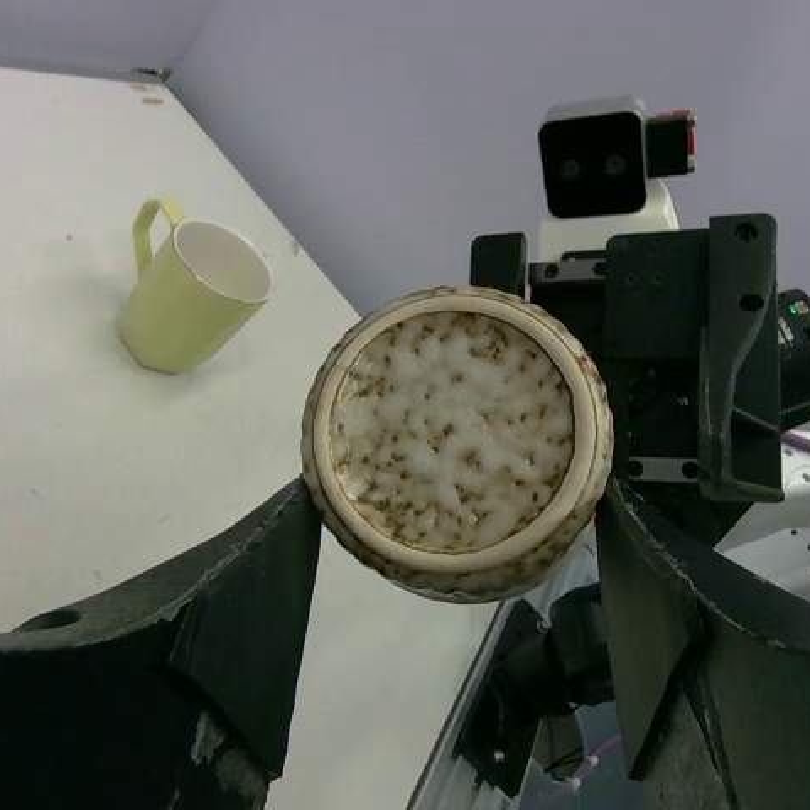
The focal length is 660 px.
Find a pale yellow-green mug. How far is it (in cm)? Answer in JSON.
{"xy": [189, 270], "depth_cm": 46.4}
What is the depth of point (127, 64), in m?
0.76
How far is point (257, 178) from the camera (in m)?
0.85
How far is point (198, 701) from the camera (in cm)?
8.3
